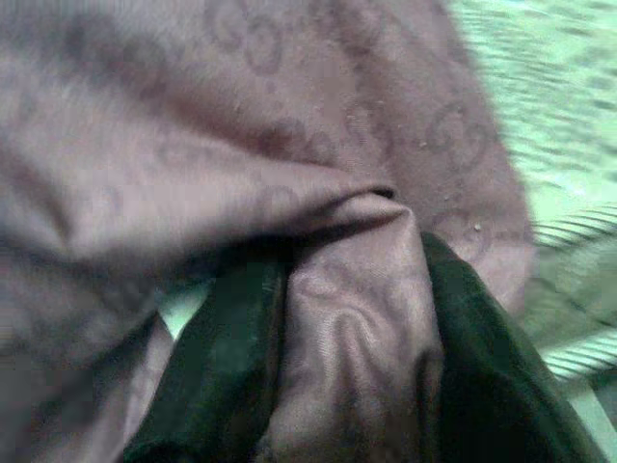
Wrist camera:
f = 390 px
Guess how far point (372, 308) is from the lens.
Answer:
7.0 cm.
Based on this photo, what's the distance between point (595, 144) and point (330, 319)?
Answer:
12.5 cm.
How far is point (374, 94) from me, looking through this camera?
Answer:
9.4 cm.
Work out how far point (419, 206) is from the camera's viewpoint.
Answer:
10.1 cm.
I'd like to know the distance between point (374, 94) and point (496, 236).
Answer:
5.0 cm.
